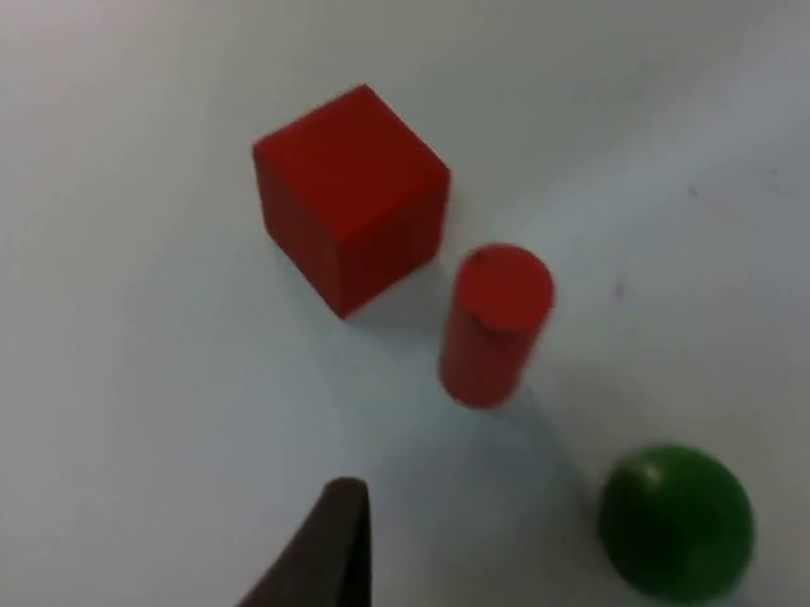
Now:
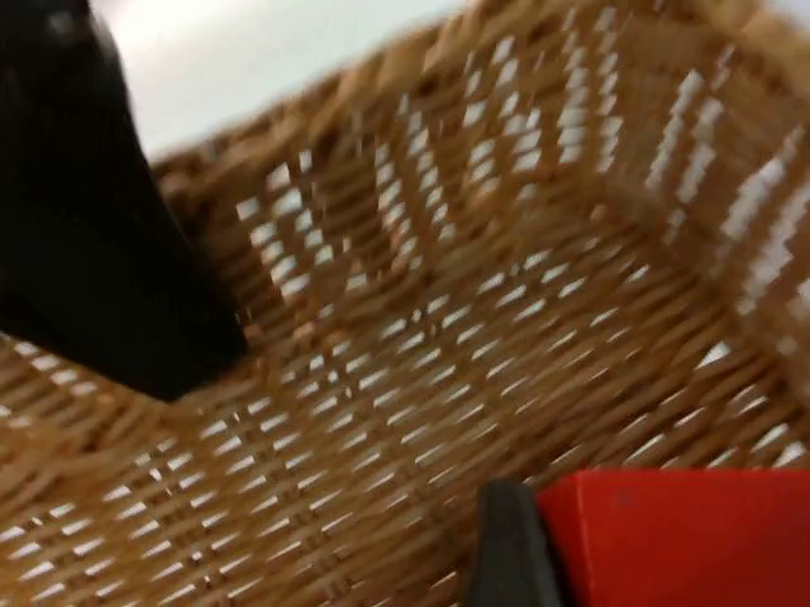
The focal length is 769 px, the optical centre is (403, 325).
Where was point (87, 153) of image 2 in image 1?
out of view
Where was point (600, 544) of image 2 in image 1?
moved
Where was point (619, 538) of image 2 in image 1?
moved
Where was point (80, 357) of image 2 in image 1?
moved
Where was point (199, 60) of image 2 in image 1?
out of view
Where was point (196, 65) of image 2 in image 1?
out of view
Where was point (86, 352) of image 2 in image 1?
out of view
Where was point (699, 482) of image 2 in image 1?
moved
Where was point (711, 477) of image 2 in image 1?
moved
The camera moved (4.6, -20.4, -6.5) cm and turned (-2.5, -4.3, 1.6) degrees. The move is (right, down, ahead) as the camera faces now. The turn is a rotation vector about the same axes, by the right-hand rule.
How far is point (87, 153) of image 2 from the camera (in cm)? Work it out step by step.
Match in image 1: out of view, so can't triangulate
Depth by eye ≈ 13.9 cm
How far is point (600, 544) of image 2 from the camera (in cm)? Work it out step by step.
Match in image 1: it moved, so can't triangulate
Depth by eye ≈ 9.5 cm
